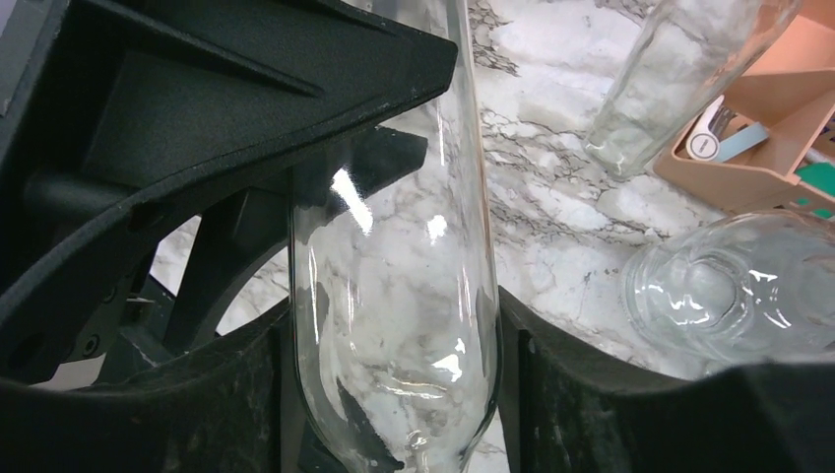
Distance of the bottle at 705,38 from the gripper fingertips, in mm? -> 190
